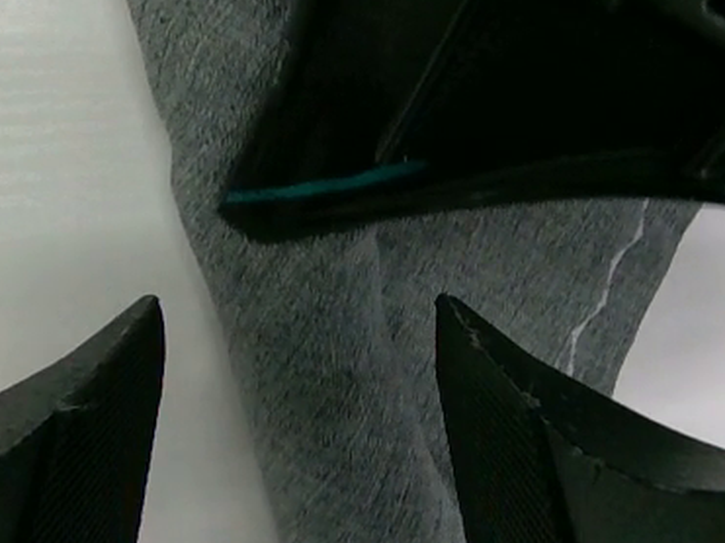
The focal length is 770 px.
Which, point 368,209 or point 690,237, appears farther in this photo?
point 690,237

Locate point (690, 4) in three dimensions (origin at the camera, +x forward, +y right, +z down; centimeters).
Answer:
(8.7, 3.7, -3.0)

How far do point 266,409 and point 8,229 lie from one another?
68mm

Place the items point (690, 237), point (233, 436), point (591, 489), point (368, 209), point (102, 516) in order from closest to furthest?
1. point (591, 489)
2. point (102, 516)
3. point (368, 209)
4. point (233, 436)
5. point (690, 237)

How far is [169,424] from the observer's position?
17.7cm

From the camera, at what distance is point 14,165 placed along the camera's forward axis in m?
0.146

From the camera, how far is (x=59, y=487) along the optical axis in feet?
0.279

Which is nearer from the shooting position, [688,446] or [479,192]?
[688,446]

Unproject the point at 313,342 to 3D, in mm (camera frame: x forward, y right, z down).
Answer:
(171, -11, 16)

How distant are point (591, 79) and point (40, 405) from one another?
84 millimetres

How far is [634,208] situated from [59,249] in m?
0.159

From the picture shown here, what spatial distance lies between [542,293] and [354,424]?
71 mm

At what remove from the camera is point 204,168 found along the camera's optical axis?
15.4 cm

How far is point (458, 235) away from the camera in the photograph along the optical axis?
0.653ft

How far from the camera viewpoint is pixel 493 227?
0.669ft

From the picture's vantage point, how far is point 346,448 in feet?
0.590

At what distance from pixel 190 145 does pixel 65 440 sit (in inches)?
3.18

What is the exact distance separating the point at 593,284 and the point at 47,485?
0.582ft

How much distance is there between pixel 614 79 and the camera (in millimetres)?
105

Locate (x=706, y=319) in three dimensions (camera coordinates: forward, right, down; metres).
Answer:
(0.263, 0.113, 0.015)

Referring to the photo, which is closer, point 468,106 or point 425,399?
point 468,106

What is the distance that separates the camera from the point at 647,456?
7.8 cm

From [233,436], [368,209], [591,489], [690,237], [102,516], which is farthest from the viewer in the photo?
[690,237]
